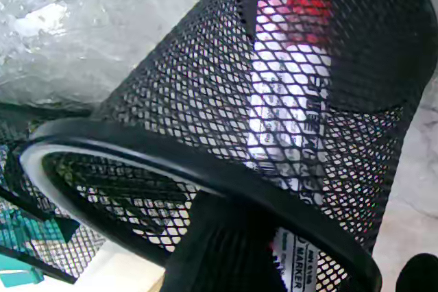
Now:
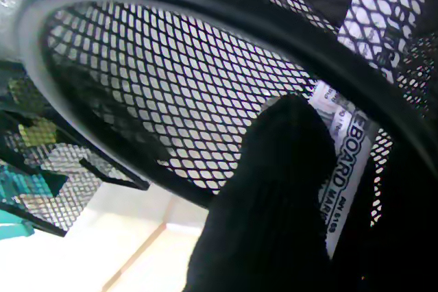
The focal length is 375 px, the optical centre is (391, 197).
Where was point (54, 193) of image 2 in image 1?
[66, 238]
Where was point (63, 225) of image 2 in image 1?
[73, 272]
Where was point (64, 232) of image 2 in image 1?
[74, 278]
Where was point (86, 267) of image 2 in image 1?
out of view
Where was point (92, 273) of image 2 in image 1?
out of view
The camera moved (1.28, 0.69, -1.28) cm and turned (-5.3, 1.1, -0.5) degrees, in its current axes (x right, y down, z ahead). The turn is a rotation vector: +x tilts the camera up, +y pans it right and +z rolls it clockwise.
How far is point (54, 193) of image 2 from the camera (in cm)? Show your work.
In image 1: (66, 238)
Lens distortion: small
With the camera's turn undone = (66, 238) rotated by (5.3, -1.1, 0.5) degrees = (55, 201)
Shift in y = 201 - 193 = 8 px, too small to triangulate
Depth: about 29.9 cm
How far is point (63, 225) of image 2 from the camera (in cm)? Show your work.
In image 1: (73, 272)
Lens distortion: small
With the camera's turn undone = (73, 272) rotated by (5.3, -1.1, 0.5) degrees = (64, 235)
Shift in y = 235 - 225 = 10 px
Pixels from centre = 235 - 197 = 38 px
Depth = (focal length * move down - pixels from centre * move ahead) / shift = (375 * 0.69 - 38 * (-1.28)) / 10 = (258.75 - (-48.64)) / 10 = 307.39 / 10 = 30.7 cm
